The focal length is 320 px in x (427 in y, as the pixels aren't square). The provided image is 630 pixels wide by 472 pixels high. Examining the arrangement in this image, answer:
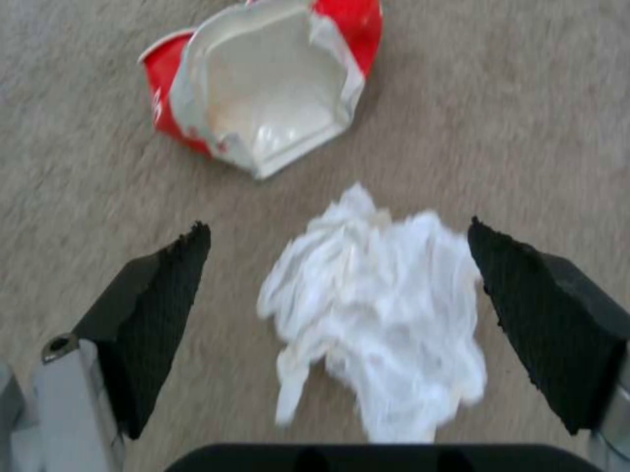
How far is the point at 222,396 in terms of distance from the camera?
176mm

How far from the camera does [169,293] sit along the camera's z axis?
94 millimetres

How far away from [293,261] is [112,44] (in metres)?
0.206

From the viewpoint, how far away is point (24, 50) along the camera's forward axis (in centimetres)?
26.1

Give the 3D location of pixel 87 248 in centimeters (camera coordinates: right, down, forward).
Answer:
(-15.3, 0.6, 21.4)

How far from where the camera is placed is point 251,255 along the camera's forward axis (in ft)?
0.630

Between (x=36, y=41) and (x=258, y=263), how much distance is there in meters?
0.247

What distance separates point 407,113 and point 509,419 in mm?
134

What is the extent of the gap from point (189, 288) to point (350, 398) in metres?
0.099

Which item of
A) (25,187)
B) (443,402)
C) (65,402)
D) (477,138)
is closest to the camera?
(65,402)

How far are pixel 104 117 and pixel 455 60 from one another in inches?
9.72

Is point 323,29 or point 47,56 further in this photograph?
point 47,56

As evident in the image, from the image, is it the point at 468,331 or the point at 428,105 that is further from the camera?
the point at 428,105

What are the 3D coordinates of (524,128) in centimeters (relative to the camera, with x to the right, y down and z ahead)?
(11.9, -4.6, 18.0)

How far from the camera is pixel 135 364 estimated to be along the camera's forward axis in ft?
0.253

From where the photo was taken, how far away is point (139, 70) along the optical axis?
9.47 inches

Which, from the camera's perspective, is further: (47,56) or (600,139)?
(47,56)

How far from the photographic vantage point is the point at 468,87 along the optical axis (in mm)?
191

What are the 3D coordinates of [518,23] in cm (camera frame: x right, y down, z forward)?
(12.5, -9.8, 19.4)

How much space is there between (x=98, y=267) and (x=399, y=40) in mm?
226

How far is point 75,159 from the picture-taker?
232mm

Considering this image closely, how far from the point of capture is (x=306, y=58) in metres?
0.182

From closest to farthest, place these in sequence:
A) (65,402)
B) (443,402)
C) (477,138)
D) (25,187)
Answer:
(65,402)
(443,402)
(477,138)
(25,187)
